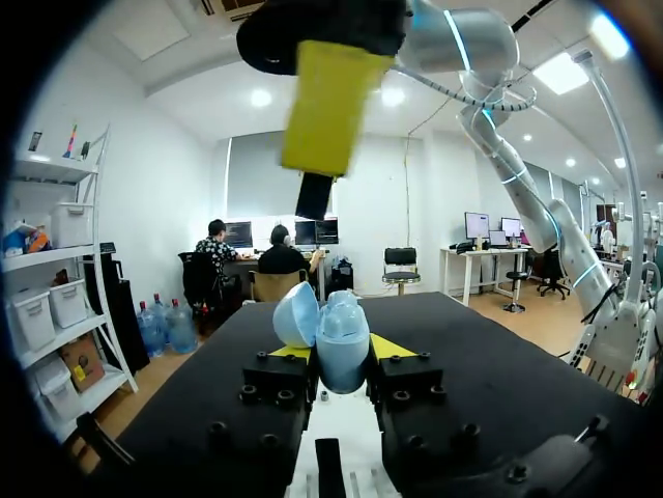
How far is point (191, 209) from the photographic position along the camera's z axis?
2.228 meters

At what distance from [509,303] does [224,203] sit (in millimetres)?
4051

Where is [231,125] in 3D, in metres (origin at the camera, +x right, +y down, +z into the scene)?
(-1.467, -1.707, 2.269)

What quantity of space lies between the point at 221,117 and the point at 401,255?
106.51 inches

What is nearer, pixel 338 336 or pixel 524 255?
pixel 338 336

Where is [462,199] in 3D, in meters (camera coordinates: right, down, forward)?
(1.721, -0.765, 2.708)

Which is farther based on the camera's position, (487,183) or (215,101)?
(487,183)

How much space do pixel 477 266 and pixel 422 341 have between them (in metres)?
3.014

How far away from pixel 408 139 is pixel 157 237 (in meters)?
3.459

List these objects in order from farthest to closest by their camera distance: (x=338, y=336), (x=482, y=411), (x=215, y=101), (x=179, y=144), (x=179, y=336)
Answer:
(x=179, y=144)
(x=215, y=101)
(x=179, y=336)
(x=482, y=411)
(x=338, y=336)

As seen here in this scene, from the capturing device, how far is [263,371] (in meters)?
0.064

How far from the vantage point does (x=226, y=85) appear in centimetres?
147.0

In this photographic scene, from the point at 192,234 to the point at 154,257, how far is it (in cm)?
72.6

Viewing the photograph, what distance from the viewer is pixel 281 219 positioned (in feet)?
8.964

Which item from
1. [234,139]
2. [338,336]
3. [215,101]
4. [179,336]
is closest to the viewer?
[338,336]

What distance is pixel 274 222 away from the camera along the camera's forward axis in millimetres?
2726

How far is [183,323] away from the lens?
141.8 cm

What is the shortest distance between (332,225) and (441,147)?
6.423 ft

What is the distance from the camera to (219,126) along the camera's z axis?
7.223 feet

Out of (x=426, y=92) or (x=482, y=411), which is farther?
(x=426, y=92)

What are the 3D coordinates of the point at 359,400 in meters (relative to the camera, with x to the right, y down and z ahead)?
(0.024, 0.190, 0.235)

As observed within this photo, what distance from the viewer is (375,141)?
2.796 m

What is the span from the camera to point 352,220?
110.61 inches
